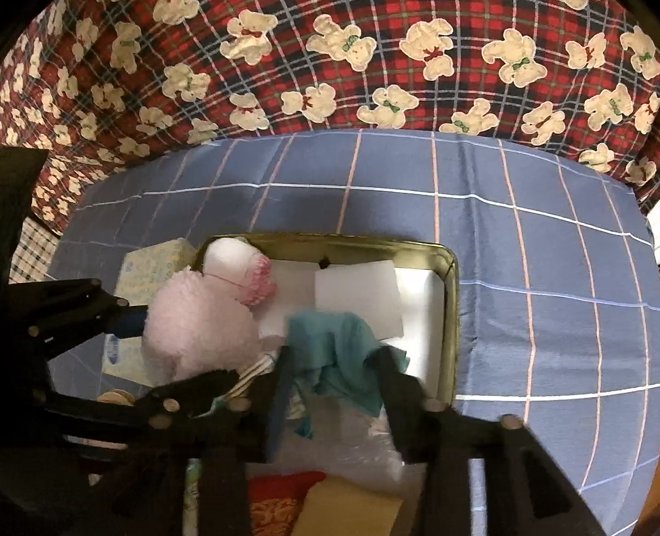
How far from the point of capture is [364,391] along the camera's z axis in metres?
0.113

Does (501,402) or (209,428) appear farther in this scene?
(501,402)

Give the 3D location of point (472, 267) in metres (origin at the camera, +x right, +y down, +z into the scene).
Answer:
(0.120, -0.002, 0.203)

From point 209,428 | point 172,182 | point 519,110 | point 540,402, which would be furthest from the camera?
point 172,182

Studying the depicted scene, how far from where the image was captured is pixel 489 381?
0.160 m

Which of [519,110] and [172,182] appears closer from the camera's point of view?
[519,110]

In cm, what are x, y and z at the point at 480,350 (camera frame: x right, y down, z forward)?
(11.3, 6.1, 17.1)

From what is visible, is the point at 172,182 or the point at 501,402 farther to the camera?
the point at 172,182

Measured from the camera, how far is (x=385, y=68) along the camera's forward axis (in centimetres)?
23.0

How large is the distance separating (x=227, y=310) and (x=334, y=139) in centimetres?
25.7

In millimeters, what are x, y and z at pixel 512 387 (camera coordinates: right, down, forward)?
(139, 89, 153)

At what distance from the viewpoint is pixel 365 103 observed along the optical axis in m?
0.280

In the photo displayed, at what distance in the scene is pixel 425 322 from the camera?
0.180 metres

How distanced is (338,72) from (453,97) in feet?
0.439

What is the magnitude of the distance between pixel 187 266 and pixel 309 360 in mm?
157

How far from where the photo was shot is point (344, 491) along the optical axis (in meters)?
0.118

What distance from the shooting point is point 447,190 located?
24.4 centimetres

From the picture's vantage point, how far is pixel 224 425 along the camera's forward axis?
6.2cm

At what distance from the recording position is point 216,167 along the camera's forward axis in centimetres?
32.9

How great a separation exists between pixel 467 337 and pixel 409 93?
267mm

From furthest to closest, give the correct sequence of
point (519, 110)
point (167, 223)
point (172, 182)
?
point (172, 182)
point (167, 223)
point (519, 110)

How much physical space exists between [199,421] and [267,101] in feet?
1.149

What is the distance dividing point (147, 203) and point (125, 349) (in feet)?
0.855
